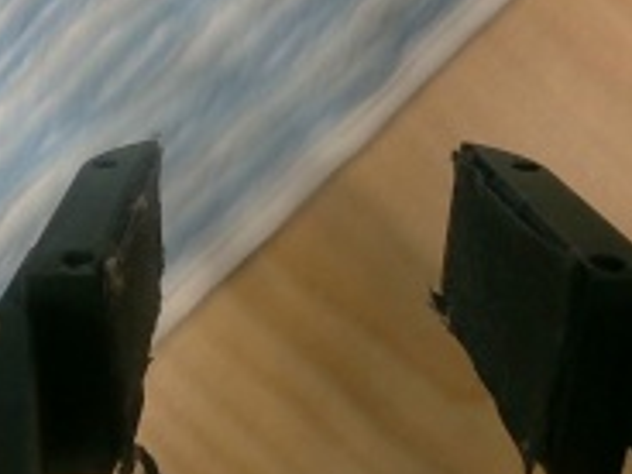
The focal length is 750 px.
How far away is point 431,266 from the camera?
16.8cm

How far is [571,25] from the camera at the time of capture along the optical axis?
168 millimetres

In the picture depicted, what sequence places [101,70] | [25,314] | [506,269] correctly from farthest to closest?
1. [101,70]
2. [506,269]
3. [25,314]

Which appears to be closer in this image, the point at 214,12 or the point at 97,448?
the point at 97,448

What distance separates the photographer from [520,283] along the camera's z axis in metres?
0.088

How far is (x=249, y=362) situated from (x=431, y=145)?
0.061m

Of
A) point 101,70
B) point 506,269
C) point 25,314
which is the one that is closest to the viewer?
point 25,314

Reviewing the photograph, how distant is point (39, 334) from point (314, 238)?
0.095 metres

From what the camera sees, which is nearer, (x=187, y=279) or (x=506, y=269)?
(x=506, y=269)

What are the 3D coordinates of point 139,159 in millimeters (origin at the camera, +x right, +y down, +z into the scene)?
(-24, -11, 100)

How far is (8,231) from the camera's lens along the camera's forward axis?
0.499 feet

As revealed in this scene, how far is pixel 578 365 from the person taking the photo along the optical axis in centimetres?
7.9

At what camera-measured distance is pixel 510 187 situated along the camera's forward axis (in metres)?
0.093

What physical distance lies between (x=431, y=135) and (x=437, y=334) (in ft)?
0.143

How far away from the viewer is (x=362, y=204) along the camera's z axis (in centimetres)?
16.4

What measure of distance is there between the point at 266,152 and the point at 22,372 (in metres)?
0.103

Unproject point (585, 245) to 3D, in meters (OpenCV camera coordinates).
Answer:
(0.027, 0.001, 0.080)

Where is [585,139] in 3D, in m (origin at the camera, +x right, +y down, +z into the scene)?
(0.059, -0.022, 0.171)

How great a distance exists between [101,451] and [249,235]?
85 mm

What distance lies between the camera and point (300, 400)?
165 mm

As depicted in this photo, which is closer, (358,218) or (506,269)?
(506,269)

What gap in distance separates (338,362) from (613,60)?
0.296ft

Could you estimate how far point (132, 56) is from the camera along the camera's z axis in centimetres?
15.4
